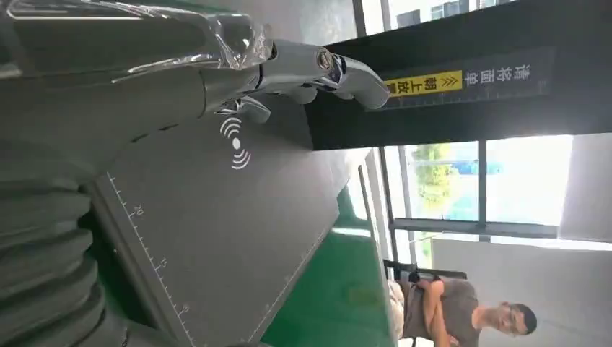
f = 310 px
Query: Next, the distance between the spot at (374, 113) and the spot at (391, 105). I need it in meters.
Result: 0.026 m
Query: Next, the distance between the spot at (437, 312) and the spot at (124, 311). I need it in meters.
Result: 1.877 m
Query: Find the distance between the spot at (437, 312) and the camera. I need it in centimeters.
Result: 176.2 cm
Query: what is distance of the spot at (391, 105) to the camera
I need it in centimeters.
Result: 41.7 cm
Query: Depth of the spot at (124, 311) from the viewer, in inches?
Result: 9.8 in
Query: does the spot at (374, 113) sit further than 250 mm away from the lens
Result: yes
